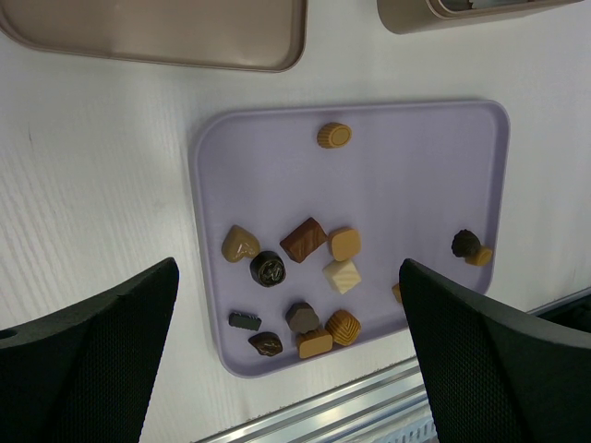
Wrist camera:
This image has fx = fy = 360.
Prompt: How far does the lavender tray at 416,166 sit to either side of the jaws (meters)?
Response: 0.115 meters to the right to line up with the lavender tray at 416,166.

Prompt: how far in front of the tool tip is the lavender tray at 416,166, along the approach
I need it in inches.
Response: Approx. 6.7 inches.

